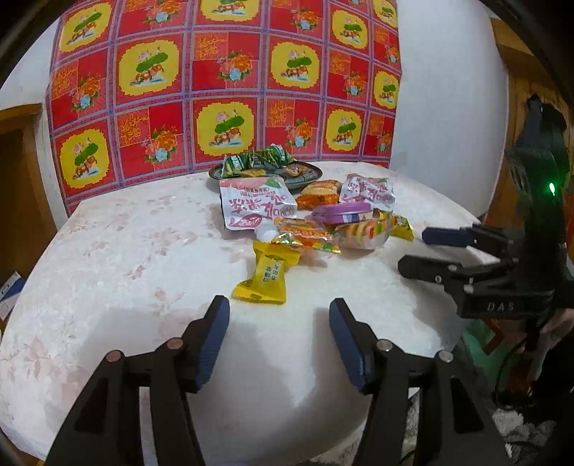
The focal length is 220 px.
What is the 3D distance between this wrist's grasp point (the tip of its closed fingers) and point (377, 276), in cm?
8.3

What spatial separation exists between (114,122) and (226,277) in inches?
14.73

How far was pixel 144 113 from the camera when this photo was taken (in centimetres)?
28.9

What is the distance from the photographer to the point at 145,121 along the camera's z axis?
298 mm

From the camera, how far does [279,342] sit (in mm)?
111

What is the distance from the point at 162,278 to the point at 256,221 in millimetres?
92

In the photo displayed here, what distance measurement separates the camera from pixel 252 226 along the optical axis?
0.614ft

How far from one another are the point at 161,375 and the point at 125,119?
1.375 ft

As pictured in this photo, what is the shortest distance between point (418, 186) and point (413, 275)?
0.269 m

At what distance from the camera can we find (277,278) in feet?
0.440

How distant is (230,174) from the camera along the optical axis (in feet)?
1.060

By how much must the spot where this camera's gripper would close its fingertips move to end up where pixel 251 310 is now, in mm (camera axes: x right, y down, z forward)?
(-16, 6, -1)

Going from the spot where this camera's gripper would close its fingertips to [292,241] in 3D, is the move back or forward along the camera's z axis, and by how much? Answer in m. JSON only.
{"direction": "forward", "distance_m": 0.020}

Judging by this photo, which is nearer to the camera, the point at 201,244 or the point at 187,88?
the point at 201,244

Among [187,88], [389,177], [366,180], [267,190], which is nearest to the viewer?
[267,190]

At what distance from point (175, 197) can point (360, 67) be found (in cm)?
52.5

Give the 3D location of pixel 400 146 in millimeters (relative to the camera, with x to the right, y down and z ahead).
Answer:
(405, -324, 593)

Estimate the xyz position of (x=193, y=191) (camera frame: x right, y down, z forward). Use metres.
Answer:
(-0.122, -0.077, 0.298)

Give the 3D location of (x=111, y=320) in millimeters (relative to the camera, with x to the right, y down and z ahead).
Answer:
(-110, 50, 108)

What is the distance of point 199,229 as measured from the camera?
0.679 feet

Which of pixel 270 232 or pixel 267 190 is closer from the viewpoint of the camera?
pixel 270 232

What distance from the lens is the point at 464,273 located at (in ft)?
0.343

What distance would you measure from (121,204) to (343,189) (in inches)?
12.22

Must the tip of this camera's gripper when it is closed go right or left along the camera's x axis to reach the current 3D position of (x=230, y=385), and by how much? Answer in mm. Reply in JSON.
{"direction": "left", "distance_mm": 23}

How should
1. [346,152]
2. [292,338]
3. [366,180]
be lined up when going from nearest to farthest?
[292,338], [366,180], [346,152]

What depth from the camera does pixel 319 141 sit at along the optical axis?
474 millimetres
